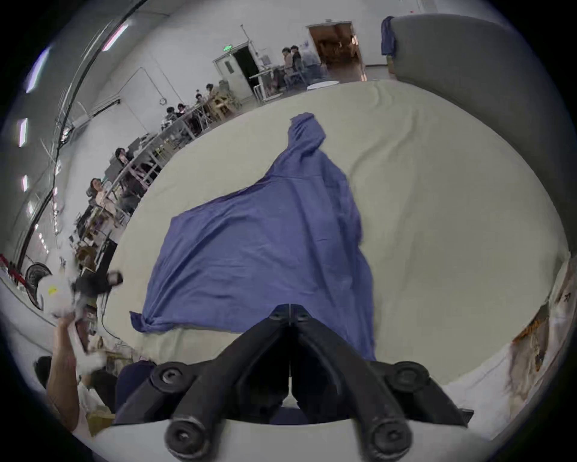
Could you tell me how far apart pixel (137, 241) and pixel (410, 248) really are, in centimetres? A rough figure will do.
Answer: About 90 cm.
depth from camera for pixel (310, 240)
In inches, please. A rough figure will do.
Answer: Its depth is about 11 in.
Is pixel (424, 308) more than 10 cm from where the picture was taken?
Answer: yes
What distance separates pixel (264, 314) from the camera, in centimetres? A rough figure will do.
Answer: Approximately 23 cm.
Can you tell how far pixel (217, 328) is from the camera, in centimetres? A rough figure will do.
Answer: 25 cm.
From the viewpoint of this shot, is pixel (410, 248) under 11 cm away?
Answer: no
